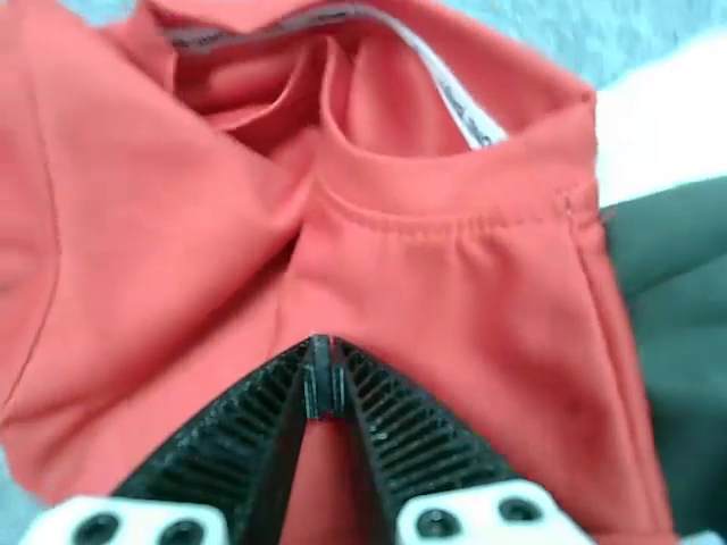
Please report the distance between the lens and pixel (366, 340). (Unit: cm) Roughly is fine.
13 centimeters.
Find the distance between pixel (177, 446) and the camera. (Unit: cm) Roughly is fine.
It's 9 centimeters away.
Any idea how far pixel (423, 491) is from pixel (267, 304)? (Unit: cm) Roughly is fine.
8 centimeters or so.
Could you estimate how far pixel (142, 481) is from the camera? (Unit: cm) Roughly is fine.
Somewhere near 8 centimeters.
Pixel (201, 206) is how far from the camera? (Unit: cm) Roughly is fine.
Roughly 14 centimeters from the viewpoint.
